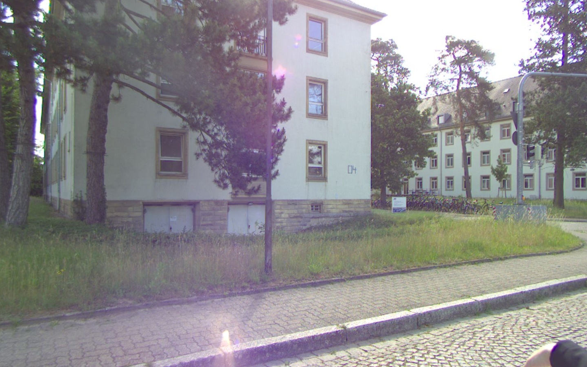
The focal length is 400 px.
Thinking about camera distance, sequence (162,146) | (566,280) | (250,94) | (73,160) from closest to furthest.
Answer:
1. (566,280)
2. (250,94)
3. (73,160)
4. (162,146)

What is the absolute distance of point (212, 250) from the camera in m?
7.22

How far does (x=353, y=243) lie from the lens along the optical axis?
920cm

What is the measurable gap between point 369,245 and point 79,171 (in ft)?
42.8

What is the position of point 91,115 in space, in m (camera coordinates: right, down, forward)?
(-6.70, -2.15, 12.80)

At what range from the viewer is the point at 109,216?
16739 millimetres

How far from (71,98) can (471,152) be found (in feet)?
196

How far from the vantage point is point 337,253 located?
26.0ft

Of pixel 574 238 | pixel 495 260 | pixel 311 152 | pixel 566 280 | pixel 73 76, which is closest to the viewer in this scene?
pixel 566 280

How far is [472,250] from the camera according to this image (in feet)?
29.3

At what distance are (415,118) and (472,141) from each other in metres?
31.4

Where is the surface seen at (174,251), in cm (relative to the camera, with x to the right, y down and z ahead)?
(-243, 132, 799)

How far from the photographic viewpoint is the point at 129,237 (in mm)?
8925

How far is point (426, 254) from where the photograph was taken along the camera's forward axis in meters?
8.31

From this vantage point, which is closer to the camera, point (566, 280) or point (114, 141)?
point (566, 280)

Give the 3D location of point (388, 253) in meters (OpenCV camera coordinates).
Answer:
(1.90, 1.36, 8.21)

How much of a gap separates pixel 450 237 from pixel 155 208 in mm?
13197

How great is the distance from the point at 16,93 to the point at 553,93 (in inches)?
1242

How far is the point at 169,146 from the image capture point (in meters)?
21.7

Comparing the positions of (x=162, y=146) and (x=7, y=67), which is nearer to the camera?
(x=7, y=67)

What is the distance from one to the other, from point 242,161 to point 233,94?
345 cm

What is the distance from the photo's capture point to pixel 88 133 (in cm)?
1280

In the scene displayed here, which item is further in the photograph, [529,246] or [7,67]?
[529,246]
